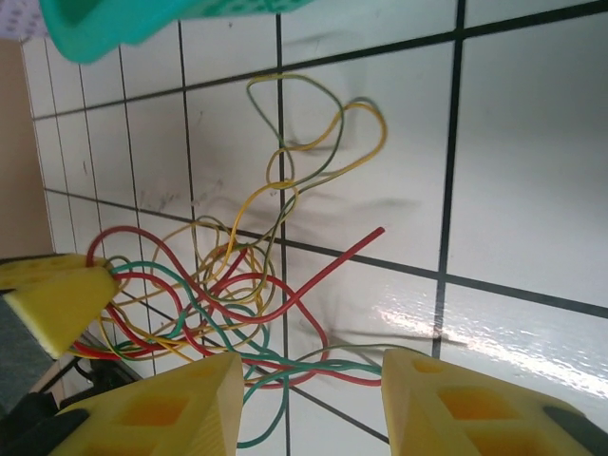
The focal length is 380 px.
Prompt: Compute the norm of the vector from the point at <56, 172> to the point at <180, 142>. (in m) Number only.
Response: 0.324

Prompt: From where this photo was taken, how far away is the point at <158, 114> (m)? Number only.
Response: 0.305

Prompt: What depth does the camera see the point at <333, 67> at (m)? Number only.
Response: 0.186

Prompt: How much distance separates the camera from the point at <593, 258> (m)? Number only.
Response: 0.130

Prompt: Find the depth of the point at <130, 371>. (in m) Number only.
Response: 0.451

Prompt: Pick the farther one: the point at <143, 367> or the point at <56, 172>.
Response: point at <56, 172>

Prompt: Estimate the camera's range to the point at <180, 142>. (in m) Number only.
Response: 0.291

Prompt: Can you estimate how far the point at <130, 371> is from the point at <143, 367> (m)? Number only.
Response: 0.047

